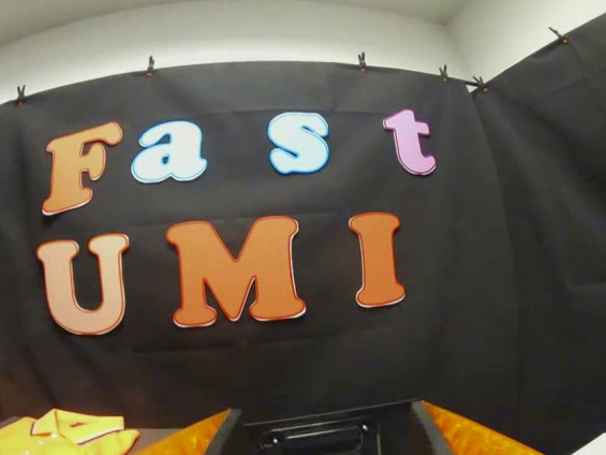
How far from the camera would you say the point at (466, 339) is?
Somewhere near 41.1 inches.
Which one is closer to the lens, the point at (580, 113) or the point at (520, 176), in this image?
The point at (580, 113), I think.
Of the point at (289, 393) and the point at (400, 163), which has the smaller depth?
The point at (289, 393) is nearer the lens.
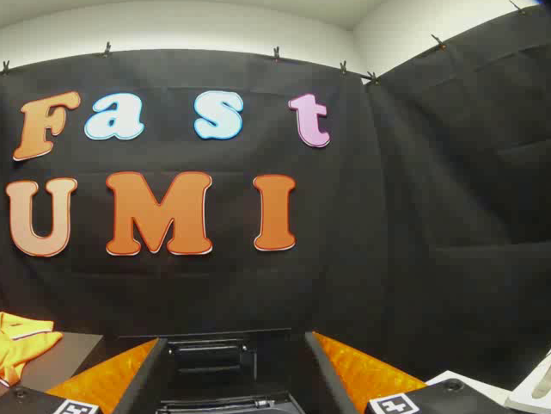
How far from the camera would you say the table near (71, 355) is?
Somewhere near 13.2 inches.
Which one is closer to the lens, the point at (339, 76) or the point at (417, 267), in this image?
The point at (417, 267), I think.
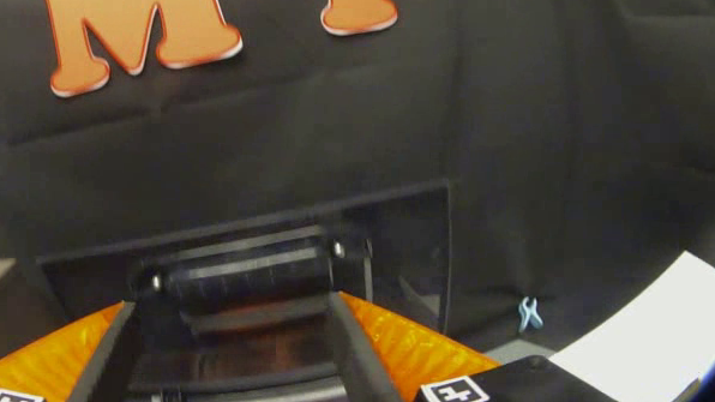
How far from the camera would you say the point at (284, 144) is?
Somewhere near 29.8 inches.
Which one is closer to the lens, the point at (394, 47) or the raised lid near (242, 289), in this image?
The raised lid near (242, 289), I think.
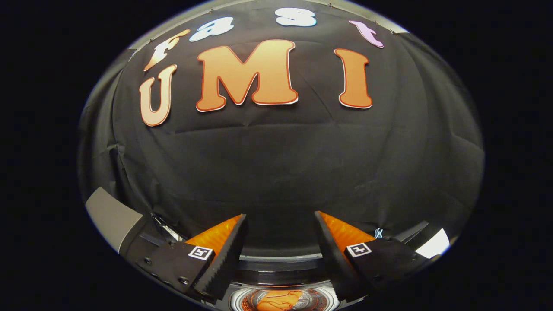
How far from the camera would you say the point at (321, 76) is?
Somewhere near 16.6 inches.
Which one is closer to the lens, the point at (286, 198) or the point at (352, 90), in this image?
The point at (352, 90), I think.
